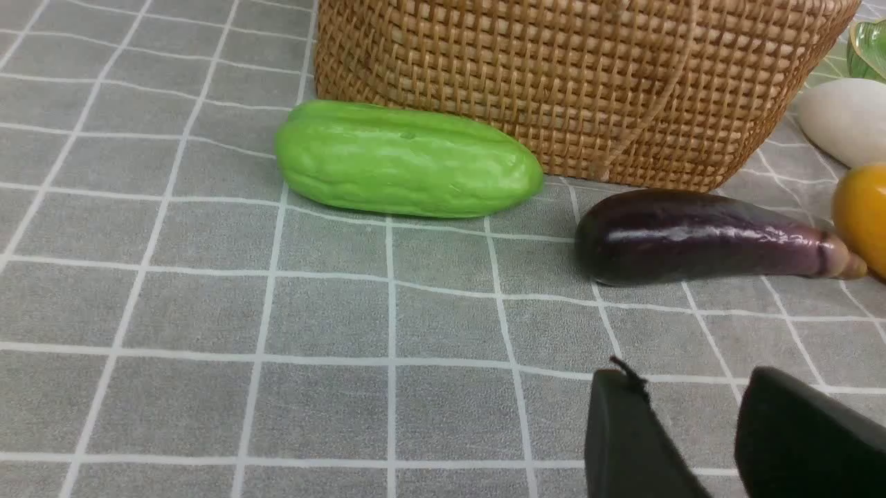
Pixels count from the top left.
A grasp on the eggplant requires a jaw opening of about 1.5 inches.
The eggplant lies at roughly 11.1 inches from the camera.
